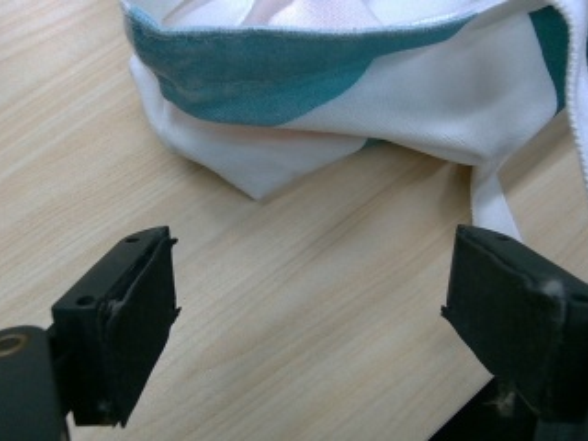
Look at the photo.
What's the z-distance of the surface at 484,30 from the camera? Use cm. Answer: 13.1 centimetres
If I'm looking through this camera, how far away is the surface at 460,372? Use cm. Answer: 15.4 centimetres
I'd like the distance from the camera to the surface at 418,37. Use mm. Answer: 114 millimetres
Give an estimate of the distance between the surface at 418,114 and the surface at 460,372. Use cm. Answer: 9.8 centimetres
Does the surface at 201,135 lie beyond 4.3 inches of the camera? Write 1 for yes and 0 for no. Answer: 1
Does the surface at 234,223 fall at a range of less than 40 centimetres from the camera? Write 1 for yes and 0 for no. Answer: 1
